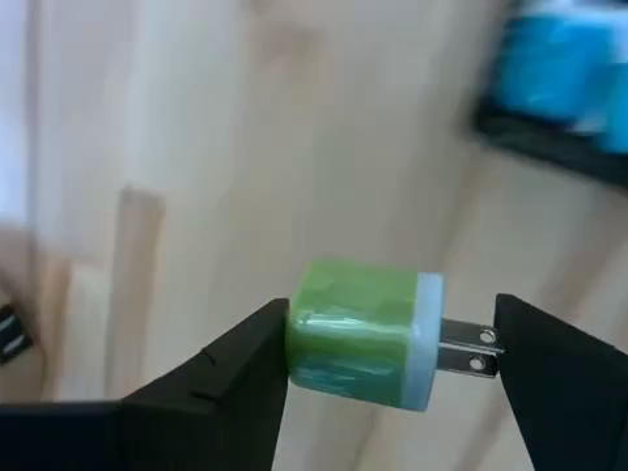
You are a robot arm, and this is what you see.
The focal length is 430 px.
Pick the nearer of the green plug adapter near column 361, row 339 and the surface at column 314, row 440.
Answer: The green plug adapter near column 361, row 339
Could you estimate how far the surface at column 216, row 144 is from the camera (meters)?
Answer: 0.209m
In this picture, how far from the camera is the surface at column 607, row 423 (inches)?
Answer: 2.3in
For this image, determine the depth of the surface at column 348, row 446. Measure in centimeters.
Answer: 25.5cm
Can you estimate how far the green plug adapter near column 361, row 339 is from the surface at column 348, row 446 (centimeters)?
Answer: 19.8cm
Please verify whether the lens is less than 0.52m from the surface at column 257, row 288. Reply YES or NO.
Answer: YES
